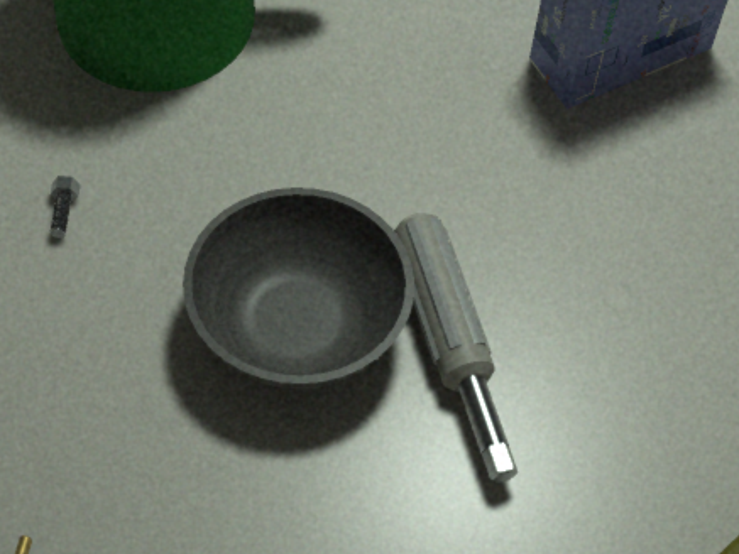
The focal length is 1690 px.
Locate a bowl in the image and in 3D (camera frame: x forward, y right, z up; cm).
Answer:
(298, 287), at (60.6, -2.6, -0.4)

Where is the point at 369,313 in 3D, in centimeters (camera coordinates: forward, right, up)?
(59.7, 0.0, -1.3)

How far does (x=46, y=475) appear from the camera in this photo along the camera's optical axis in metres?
0.566

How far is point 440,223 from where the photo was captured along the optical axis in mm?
607

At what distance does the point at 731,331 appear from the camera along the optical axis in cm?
60.9

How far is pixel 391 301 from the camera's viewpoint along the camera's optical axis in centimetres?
58.9

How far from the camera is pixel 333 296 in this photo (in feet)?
1.983

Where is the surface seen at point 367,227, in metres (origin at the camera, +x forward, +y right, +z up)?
(0.597, -0.001, 0.018)

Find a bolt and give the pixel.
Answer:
(63, 198)

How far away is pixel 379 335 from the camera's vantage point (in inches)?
23.00

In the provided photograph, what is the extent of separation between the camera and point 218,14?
0.634m

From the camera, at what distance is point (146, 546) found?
55.4 centimetres
